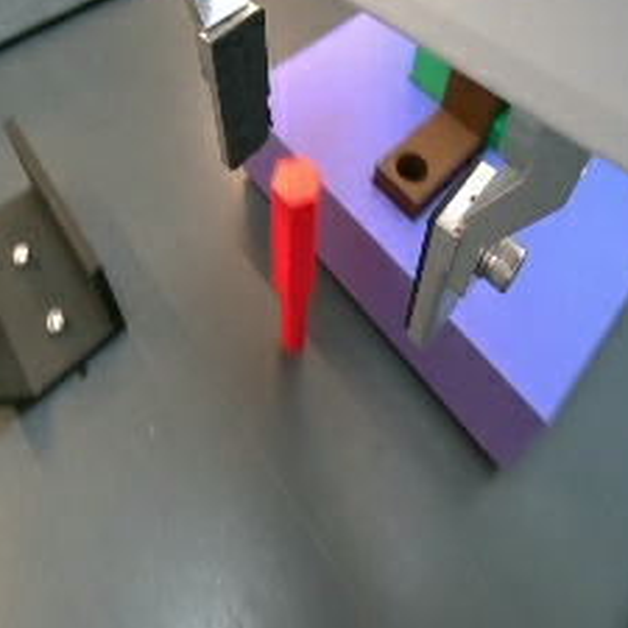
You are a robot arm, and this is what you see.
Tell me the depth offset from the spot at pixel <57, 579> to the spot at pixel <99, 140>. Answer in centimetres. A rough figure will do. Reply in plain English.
In this image, the spot at pixel <99, 140> is behind the spot at pixel <57, 579> by roughly 13 centimeters.
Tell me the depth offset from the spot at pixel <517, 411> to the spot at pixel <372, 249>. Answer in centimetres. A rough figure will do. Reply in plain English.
In this image, the spot at pixel <372, 249> is behind the spot at pixel <517, 411> by roughly 3 centimeters.
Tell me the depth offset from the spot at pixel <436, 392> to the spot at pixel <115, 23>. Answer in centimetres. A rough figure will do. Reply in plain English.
In this image, the spot at pixel <115, 23> is behind the spot at pixel <436, 392> by roughly 15 centimeters.
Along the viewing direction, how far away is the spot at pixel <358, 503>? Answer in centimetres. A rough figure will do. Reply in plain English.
From the lens, the spot at pixel <358, 503> is about 23 centimeters away.
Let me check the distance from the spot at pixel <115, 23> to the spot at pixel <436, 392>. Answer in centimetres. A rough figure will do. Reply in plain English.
Between the spot at pixel <115, 23> and the spot at pixel <436, 392>, the distance is 38 centimeters.
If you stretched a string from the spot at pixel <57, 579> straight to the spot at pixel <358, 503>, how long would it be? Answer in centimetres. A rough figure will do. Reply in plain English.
Between the spot at pixel <57, 579> and the spot at pixel <358, 503>, the distance is 15 centimeters.
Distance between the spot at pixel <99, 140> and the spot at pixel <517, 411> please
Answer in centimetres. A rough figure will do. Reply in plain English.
Measured point to point, the spot at pixel <99, 140> and the spot at pixel <517, 411> are 32 centimeters apart.
